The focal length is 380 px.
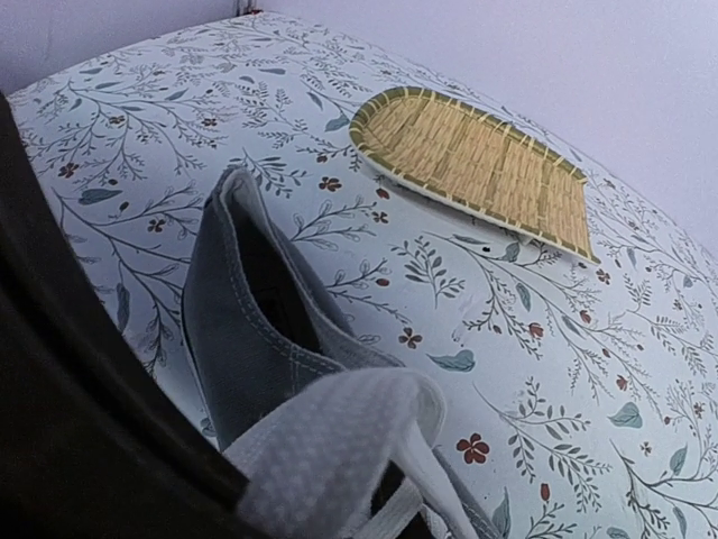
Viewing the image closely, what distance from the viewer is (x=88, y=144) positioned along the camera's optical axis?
0.250 meters

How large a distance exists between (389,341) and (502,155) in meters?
0.222

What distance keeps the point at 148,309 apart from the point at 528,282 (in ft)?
0.790

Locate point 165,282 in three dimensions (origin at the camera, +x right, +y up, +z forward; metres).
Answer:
(-0.107, -0.008, 0.191)

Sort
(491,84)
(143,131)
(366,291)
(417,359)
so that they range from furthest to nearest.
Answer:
(491,84)
(143,131)
(366,291)
(417,359)

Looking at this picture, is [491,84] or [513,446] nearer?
[513,446]

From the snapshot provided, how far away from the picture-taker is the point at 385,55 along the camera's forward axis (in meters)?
0.489

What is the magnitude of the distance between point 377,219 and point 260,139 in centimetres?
12.1

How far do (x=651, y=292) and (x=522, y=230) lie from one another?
17.5cm

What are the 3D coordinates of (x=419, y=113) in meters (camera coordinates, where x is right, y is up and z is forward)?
(0.054, 0.143, 0.334)

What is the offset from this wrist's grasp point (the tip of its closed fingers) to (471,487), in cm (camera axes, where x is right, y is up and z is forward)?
(5.1, -5.2, 6.2)

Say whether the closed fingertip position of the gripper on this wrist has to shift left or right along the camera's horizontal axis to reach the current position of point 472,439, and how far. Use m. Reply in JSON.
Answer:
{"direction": "right", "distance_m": 0.054}

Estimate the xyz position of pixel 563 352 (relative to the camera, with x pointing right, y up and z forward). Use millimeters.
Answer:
(130, -54, 218)

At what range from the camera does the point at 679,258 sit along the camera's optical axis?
335 millimetres

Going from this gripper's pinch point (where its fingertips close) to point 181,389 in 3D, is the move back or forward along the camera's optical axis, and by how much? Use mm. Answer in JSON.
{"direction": "forward", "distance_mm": 65}

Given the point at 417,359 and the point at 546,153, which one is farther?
the point at 546,153

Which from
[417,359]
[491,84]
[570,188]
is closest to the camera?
[417,359]

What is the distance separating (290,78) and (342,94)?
65 millimetres

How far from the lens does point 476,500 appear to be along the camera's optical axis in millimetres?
151

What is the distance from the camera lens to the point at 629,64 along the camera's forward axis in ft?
1.094

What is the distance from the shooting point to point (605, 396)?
0.201 meters

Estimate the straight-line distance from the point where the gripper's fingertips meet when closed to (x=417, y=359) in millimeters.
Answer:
106

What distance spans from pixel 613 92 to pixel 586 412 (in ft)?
1.285

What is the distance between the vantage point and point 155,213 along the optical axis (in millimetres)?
220

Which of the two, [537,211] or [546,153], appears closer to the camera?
[537,211]

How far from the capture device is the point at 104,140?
0.840 feet

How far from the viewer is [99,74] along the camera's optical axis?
328mm
